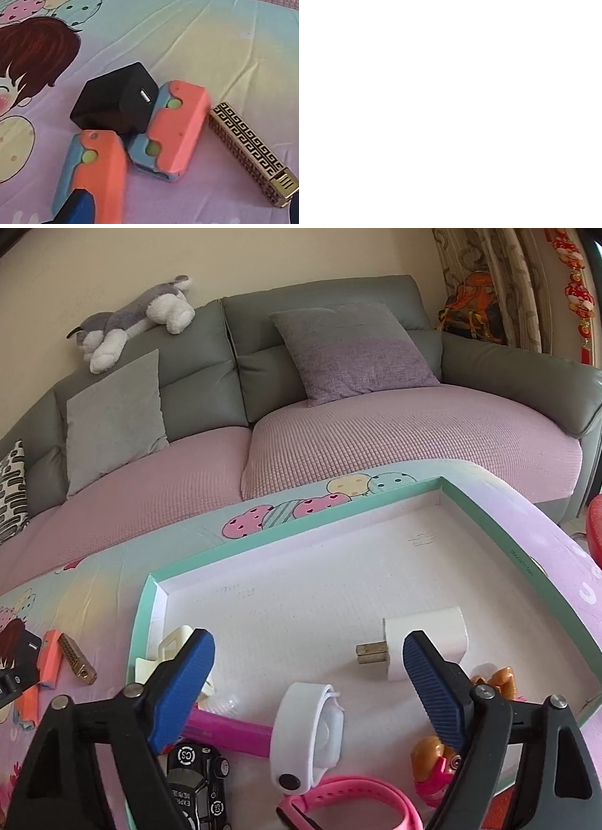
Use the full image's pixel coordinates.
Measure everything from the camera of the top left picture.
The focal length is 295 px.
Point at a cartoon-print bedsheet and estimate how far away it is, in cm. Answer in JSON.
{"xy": [192, 54], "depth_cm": 25.5}
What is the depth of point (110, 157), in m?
0.179
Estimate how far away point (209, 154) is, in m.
0.201
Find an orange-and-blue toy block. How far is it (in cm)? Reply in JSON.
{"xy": [96, 181], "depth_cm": 17.0}
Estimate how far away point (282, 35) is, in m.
0.272
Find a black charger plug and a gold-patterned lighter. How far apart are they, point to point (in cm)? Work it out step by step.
Black charger plug: at (115, 100), depth ≈ 17.5 cm
Gold-patterned lighter: at (254, 153), depth ≈ 18.0 cm
Offset in the image plane ≈ 9.2 cm
Depth offset = 18.0 − 17.5 = 0.5 cm
Total distance = √(offset in the image plane² + depth offset²) = √(9.2² + 0.5²) = 9.2 cm
